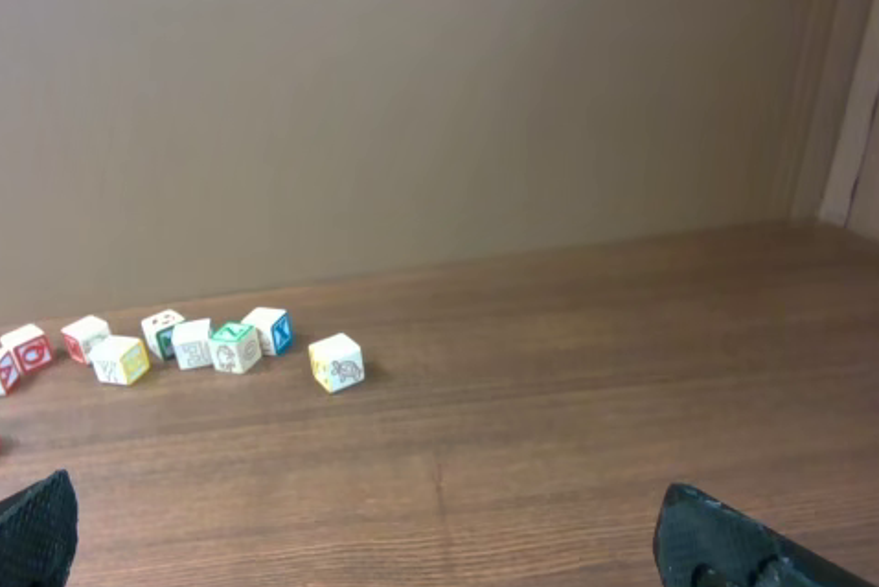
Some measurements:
**fingertips to the outline-printed cube at x=236, y=352 under 70 cm? (Y/N)**
Y.

**Is the whitish wooden cube at x=333, y=352 less than 70 cm away from the gripper tips or not? (Y/N)**
Y.

